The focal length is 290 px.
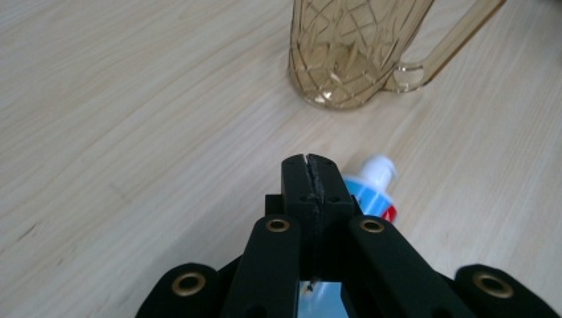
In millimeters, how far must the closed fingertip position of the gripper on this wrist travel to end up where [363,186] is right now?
31

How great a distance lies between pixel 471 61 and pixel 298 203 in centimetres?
23.9

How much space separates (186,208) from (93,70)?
12.9 centimetres

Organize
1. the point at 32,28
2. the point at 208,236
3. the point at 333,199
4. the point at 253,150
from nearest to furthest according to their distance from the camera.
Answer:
1. the point at 333,199
2. the point at 208,236
3. the point at 253,150
4. the point at 32,28

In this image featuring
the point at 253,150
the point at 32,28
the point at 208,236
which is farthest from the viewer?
the point at 32,28

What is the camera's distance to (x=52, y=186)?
163mm

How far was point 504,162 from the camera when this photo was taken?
191 mm

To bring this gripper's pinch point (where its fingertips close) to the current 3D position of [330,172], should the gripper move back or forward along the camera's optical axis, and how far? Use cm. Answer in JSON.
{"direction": "back", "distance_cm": 2.0}

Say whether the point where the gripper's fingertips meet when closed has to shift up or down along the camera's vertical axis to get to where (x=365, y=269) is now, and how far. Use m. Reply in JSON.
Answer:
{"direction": "down", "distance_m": 0.016}

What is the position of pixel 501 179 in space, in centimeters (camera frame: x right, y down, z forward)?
(14.3, 1.3, 18.5)

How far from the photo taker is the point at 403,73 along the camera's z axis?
210 millimetres

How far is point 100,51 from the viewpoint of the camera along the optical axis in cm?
21.3

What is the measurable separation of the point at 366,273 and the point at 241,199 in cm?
11.3

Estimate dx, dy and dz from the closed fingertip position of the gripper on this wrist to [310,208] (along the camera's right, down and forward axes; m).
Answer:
(-0.001, 0.006, -0.035)

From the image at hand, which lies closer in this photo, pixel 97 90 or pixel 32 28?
pixel 97 90

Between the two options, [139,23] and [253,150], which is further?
[139,23]

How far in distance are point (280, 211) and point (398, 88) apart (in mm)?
155

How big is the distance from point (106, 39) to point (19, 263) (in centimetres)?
16.3

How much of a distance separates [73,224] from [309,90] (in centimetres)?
16.0

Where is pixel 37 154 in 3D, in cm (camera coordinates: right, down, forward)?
(-14.6, -0.3, 17.1)

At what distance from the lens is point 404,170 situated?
0.18 metres

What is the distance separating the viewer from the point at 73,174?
6.57 inches

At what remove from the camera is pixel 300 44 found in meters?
0.17

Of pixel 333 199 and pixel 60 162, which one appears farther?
pixel 60 162

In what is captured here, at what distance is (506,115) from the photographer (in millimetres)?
211

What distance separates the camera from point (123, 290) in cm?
14.1

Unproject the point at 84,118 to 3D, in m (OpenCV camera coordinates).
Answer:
(-0.128, -0.026, 0.185)
